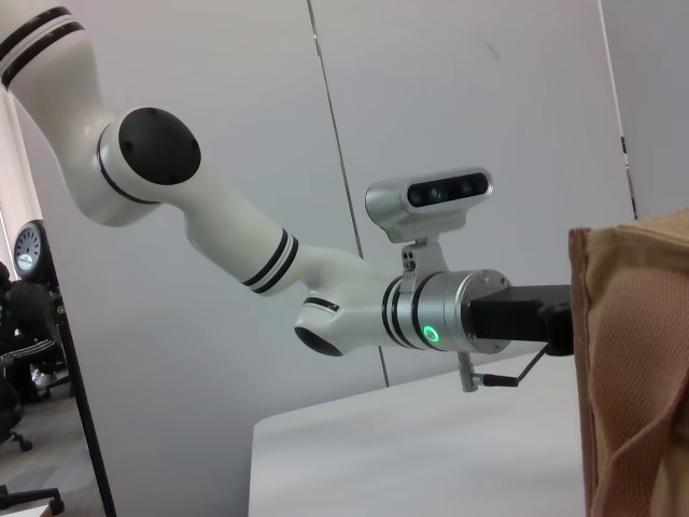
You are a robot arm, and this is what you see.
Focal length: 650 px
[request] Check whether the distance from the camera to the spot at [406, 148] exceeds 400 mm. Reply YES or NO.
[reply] YES
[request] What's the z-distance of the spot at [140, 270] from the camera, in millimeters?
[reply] Approximately 860 mm.
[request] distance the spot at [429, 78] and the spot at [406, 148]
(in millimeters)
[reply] Best guess: 101 mm.
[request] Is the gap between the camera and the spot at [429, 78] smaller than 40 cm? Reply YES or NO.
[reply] NO
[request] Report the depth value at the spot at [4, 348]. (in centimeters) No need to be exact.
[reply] The camera is 389 cm from the spot at [4, 348].
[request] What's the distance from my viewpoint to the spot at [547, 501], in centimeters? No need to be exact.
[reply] About 50 cm from the camera.
